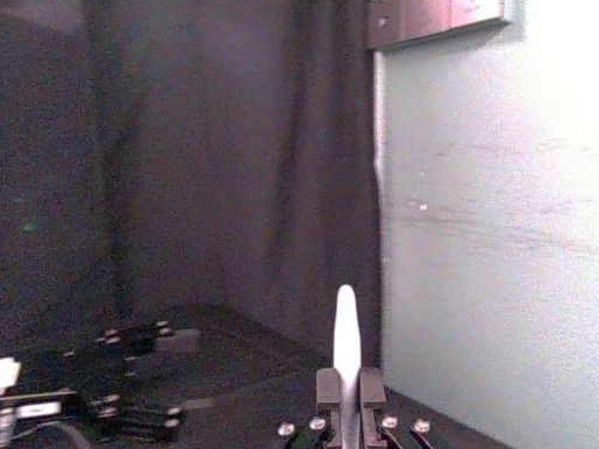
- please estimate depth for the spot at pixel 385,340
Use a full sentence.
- The camera is separated from the spot at pixel 385,340 by 36.4 inches.
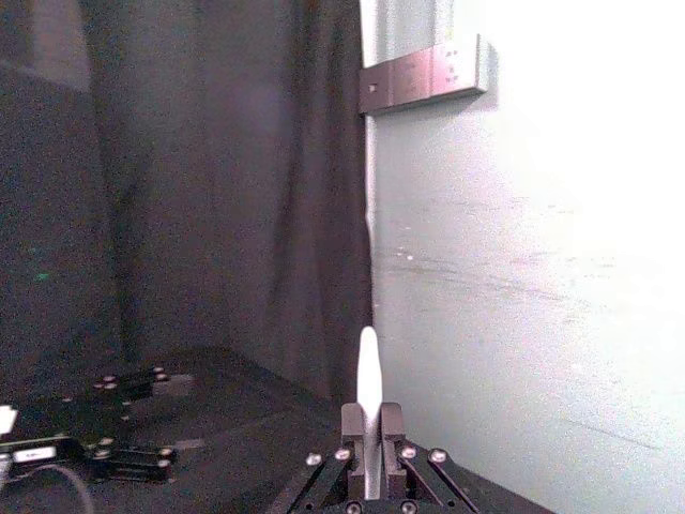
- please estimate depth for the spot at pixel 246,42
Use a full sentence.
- The camera is separated from the spot at pixel 246,42 by 30.4 inches.
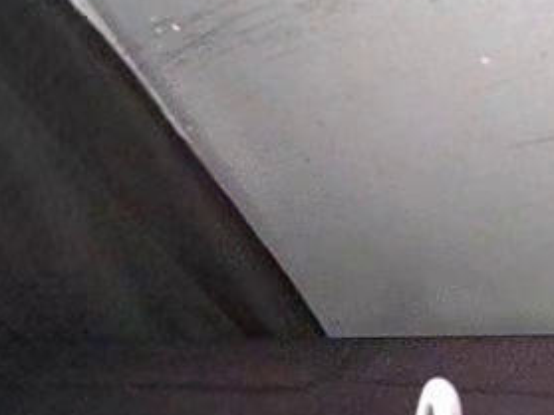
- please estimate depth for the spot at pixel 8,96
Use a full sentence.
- The camera is separated from the spot at pixel 8,96 by 35.1 inches.
